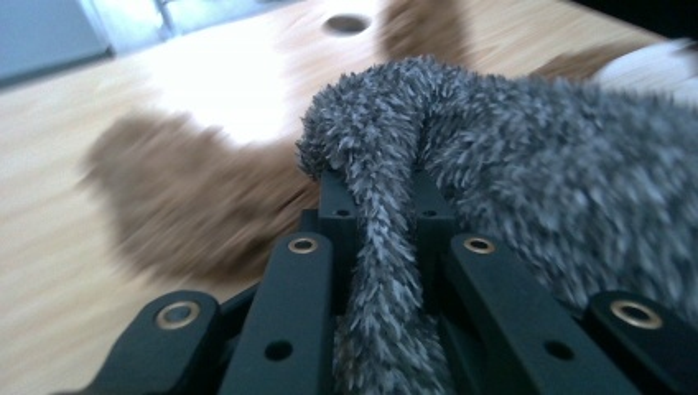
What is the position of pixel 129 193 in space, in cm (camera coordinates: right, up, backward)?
(-15.5, 0.3, -25.1)

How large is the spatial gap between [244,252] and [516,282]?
0.183 meters

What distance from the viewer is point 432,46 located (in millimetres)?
373

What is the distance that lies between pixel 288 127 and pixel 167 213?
0.376 feet

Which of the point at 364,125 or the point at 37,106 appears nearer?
the point at 364,125

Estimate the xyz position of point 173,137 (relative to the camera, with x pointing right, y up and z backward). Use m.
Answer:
(-0.142, 0.049, -0.288)

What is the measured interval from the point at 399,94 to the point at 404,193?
0.042 metres

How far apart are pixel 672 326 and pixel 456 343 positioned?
0.113 ft

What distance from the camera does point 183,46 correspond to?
14.88 inches

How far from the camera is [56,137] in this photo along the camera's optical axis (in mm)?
291

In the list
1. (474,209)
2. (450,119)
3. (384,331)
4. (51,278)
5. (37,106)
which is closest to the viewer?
(384,331)

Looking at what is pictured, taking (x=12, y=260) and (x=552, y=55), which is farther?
(x=552, y=55)

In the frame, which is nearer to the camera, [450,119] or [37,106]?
[450,119]

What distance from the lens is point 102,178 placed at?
10.29 inches

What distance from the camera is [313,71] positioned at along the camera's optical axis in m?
0.345

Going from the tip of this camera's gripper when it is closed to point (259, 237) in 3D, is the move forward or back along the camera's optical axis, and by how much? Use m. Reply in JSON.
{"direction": "forward", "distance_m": 0.118}

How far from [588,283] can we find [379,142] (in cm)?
6.3

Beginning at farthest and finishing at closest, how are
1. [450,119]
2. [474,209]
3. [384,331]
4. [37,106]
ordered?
[37,106] → [450,119] → [474,209] → [384,331]

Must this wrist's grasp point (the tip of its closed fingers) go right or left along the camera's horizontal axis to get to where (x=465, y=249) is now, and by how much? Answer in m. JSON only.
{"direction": "right", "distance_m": 0.020}

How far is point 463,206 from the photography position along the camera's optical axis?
10.2cm

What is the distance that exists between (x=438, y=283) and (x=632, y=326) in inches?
1.45

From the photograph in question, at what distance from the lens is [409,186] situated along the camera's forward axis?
0.096 m

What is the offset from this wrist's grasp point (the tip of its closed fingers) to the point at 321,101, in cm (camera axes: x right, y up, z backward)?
(-1.4, 2.8, -1.3)

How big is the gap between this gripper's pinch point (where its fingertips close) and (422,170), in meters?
0.018

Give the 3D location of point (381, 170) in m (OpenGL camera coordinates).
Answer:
(0.008, 0.007, -0.095)

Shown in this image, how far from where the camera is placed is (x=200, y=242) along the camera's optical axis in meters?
0.224

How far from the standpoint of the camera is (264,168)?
26.4 centimetres
